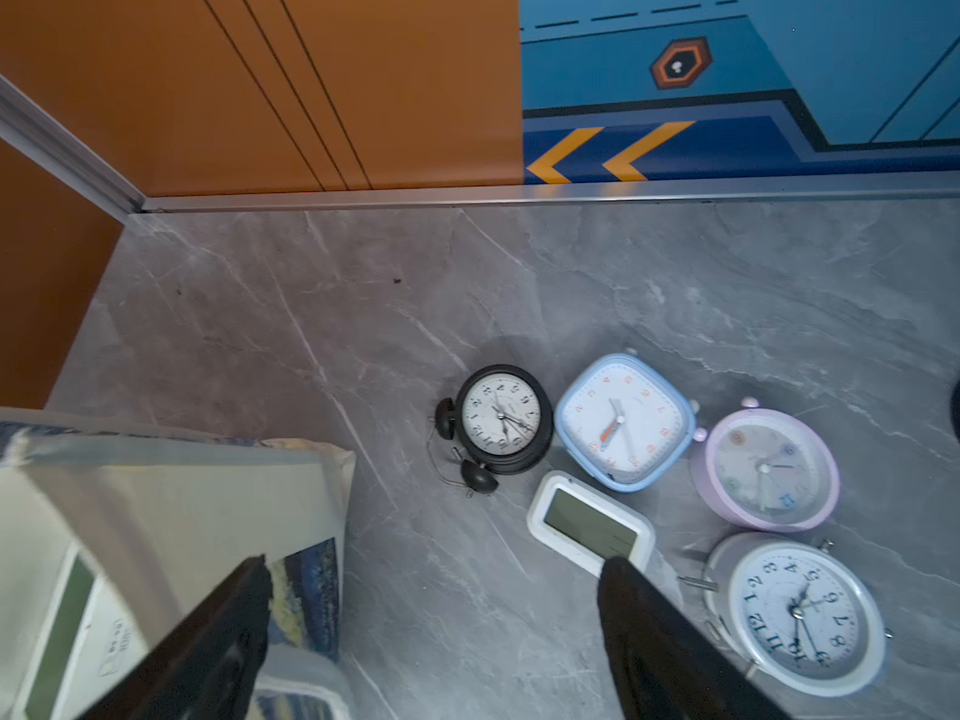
Query: Suppose the wrist-camera picture is spun 180 degrees. Of the black alarm clock located at column 496, row 415 or the white digital alarm clock located at column 593, row 529, which ends up closer to the image's top?
Result: the white digital alarm clock
Query: If the image is revealed gradually from the bottom up, which of the black alarm clock located at column 496, row 415 or the white digital alarm clock located at column 593, row 529 appears last?
Result: the black alarm clock
